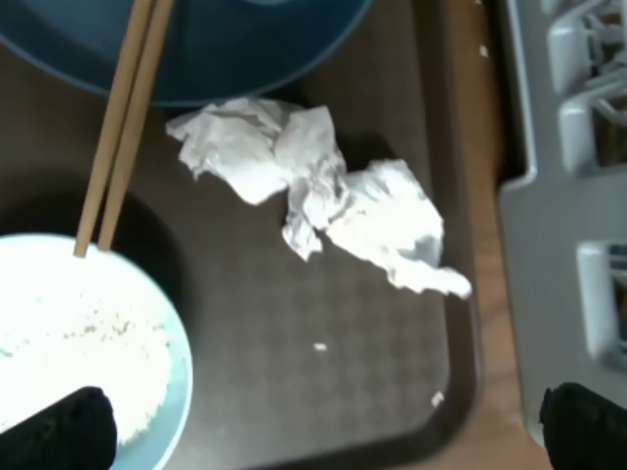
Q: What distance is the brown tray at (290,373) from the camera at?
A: Around 0.268 meters.
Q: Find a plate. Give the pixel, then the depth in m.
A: (276,63), 0.235 meters
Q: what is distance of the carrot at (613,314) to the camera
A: No carrot in view.
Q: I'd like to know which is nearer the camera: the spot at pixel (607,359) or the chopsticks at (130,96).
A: The chopsticks at (130,96).
